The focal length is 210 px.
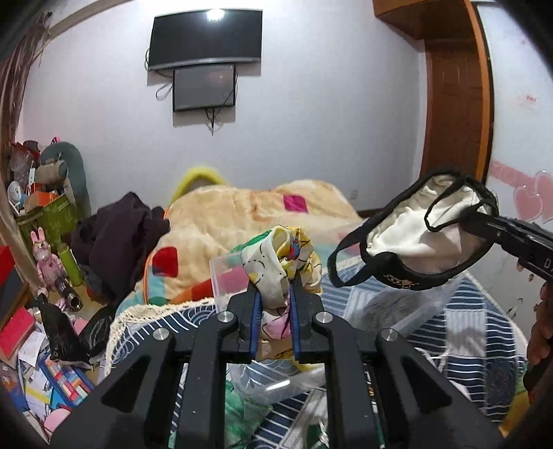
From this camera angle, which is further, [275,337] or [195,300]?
[195,300]

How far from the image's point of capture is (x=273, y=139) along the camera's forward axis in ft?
4.642

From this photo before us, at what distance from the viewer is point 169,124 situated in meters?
1.147

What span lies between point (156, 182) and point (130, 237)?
3.225ft

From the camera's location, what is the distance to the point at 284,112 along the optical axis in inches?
53.03

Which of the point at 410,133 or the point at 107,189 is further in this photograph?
the point at 410,133

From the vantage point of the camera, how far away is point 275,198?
0.733 meters

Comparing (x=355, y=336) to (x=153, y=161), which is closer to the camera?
(x=355, y=336)

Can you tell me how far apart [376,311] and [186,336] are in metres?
0.214

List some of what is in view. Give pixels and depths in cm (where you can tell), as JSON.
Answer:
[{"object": "blue patterned quilt", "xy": [456, 332]}, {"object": "yellow patterned cloth", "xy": [280, 266], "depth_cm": 10.2}, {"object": "clear plastic bin", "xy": [228, 280]}, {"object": "beige blanket", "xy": [249, 214], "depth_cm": 67.0}, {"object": "mask", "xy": [418, 249], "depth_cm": 13.3}]

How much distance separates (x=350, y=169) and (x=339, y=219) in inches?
46.19

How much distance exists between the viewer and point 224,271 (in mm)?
232

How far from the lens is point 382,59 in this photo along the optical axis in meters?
1.310

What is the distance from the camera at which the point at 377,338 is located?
0.063 m

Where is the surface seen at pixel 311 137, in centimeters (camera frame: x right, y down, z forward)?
(25.7, -64.8, 149.3)

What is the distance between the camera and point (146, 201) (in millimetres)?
1316

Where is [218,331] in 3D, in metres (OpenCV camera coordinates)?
(-0.021, 0.040, 0.069)

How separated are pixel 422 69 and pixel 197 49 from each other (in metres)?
2.185
